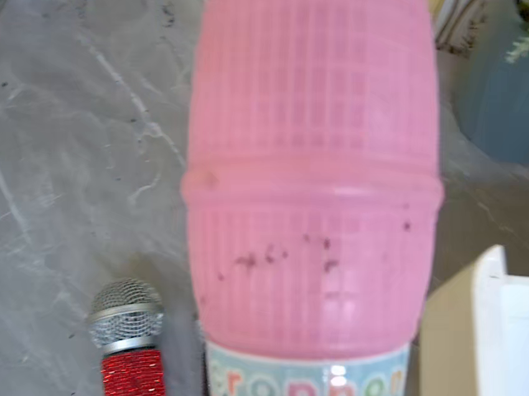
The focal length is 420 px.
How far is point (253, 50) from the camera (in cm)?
6.4
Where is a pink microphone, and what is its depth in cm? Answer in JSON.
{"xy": [310, 183], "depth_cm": 6.0}
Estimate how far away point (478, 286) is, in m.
0.204
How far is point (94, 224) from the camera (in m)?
0.342
